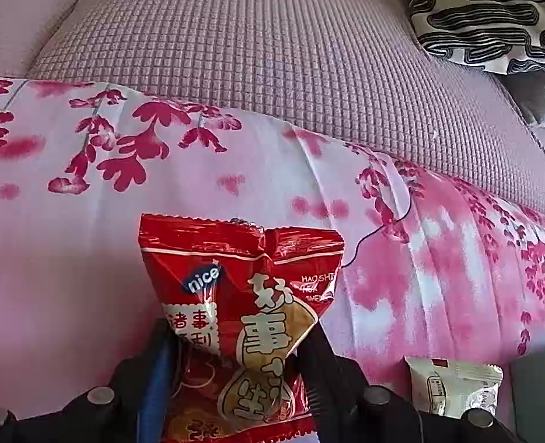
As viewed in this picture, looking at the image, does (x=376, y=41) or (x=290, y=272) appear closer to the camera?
(x=290, y=272)

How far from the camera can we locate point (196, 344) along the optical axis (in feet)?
0.33

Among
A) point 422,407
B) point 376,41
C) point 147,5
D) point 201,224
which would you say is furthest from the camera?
point 376,41

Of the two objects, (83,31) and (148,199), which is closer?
(148,199)

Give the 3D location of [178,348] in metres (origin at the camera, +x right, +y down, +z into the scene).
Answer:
(-0.029, 0.040, 0.105)

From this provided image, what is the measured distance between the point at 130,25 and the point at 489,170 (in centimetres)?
31.7

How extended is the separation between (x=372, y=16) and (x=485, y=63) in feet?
0.44

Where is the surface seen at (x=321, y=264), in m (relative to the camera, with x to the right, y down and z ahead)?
(0.016, 0.013, 0.113)

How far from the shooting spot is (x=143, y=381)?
80 millimetres

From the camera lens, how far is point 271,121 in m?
0.21

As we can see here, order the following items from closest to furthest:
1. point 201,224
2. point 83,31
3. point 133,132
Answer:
point 201,224 < point 133,132 < point 83,31

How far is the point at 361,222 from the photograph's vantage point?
0.18 metres

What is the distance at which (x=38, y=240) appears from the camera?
0.394ft

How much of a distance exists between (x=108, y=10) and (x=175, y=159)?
18.2 cm

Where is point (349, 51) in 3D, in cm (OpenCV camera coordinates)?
(6.7, -14.2, 27.2)

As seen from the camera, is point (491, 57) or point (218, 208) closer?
point (218, 208)

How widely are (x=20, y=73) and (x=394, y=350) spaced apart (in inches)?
12.15

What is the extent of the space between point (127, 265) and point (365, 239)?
0.375ft

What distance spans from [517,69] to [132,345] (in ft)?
1.48

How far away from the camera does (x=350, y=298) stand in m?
0.16

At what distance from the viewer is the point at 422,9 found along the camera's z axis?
327mm

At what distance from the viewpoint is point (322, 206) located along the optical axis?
17.8cm

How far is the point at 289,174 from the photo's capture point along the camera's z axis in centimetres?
18.3
